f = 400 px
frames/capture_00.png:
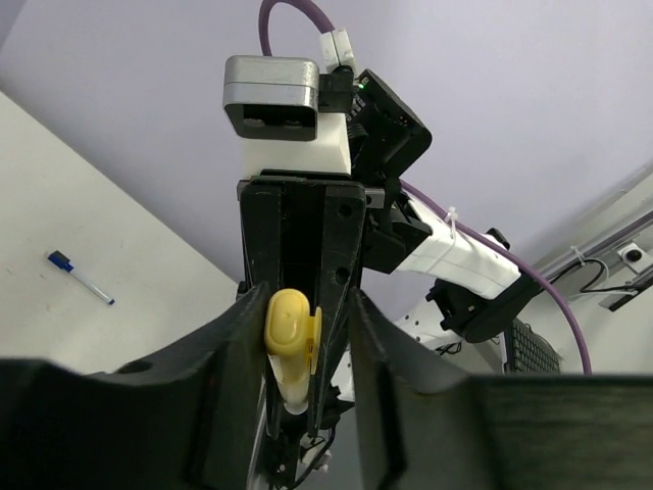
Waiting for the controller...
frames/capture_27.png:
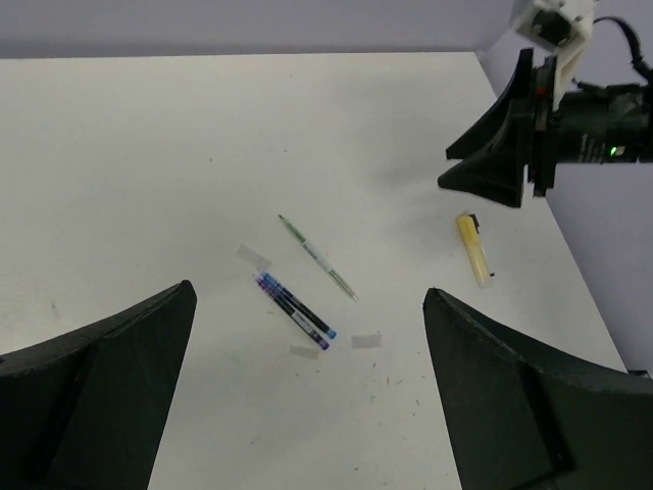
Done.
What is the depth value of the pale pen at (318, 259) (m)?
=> 0.506
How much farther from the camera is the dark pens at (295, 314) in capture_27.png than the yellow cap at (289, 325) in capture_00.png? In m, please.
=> 0.336
